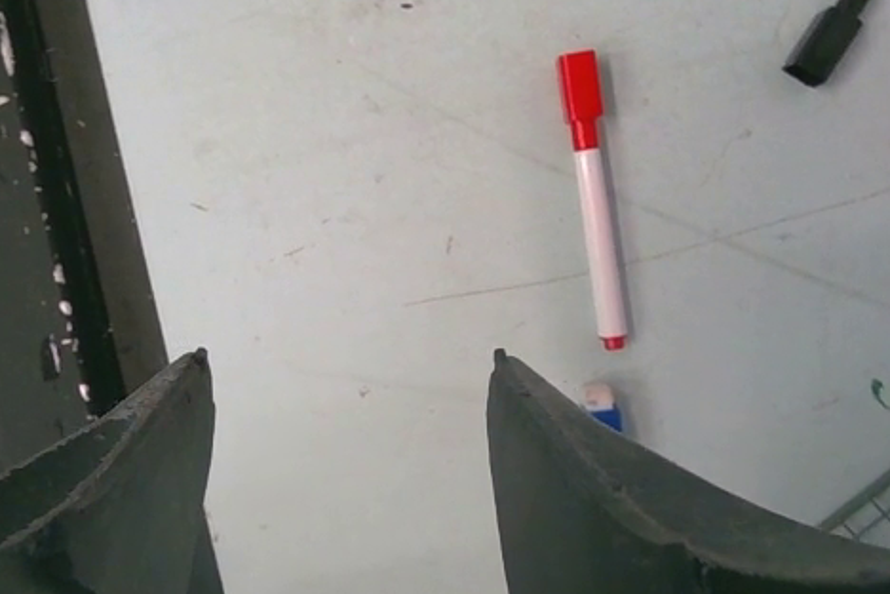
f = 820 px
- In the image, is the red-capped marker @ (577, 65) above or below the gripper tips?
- The red-capped marker @ (577, 65) appears above the gripper tips in the image.
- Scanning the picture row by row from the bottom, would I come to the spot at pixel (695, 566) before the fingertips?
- Yes.
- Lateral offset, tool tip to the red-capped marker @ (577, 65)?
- Something like 7.8 centimetres to the right.
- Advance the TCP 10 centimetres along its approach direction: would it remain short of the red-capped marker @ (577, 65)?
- Yes.
